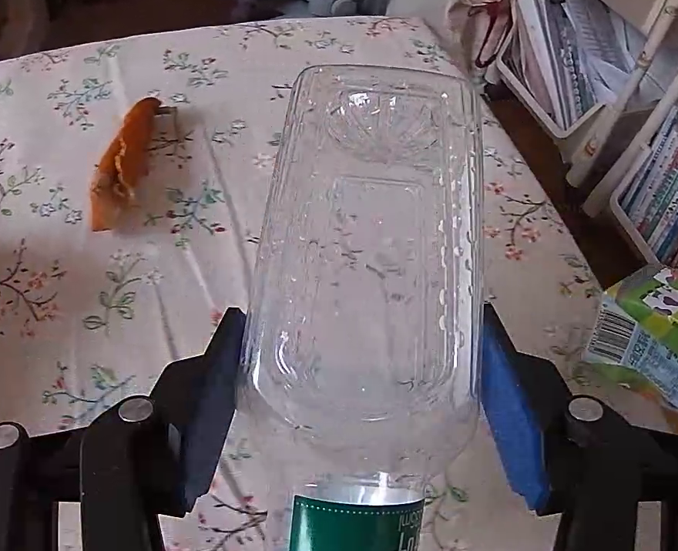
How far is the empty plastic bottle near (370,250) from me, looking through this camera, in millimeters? 105
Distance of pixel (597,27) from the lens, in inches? 27.5
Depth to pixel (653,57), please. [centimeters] 56.9
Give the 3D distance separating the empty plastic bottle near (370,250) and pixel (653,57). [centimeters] 74.8
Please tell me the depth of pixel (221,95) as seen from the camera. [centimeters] 27.8
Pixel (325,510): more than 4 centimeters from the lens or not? yes
